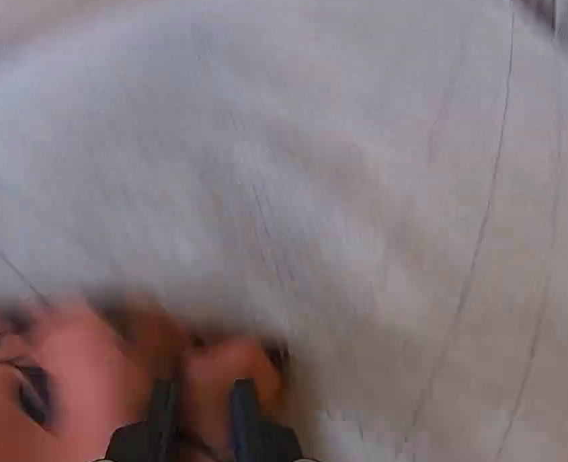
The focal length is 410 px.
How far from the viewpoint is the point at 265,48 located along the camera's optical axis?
0.27 meters

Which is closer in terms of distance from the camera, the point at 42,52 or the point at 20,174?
the point at 20,174

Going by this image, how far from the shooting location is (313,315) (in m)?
0.17

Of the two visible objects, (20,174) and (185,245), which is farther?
(20,174)

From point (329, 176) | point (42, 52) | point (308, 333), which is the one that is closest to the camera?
point (308, 333)

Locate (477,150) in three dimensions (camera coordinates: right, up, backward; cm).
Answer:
(10.7, 4.5, -20.5)

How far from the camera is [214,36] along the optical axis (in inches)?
11.46

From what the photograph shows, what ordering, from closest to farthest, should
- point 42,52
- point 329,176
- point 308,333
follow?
point 308,333 < point 329,176 < point 42,52

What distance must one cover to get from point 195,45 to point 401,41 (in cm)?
15.0

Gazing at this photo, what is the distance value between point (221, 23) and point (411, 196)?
212mm

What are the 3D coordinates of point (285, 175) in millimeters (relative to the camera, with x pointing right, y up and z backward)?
(1, 28, -208)

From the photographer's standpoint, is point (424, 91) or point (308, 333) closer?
point (308, 333)

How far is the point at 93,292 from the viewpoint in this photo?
0.18 meters

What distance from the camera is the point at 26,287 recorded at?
19.0cm

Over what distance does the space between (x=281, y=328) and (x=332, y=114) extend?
0.411 feet

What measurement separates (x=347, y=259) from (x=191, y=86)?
6.31 inches

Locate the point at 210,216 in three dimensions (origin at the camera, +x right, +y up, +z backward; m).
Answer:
(-0.036, 0.007, -0.200)

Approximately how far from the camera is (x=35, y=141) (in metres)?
0.26

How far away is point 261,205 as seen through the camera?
0.657 ft

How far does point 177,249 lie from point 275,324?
0.06 metres

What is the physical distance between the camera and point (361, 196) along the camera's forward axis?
0.642 feet

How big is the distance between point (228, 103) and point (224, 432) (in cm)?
19.1

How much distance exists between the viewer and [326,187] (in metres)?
0.20
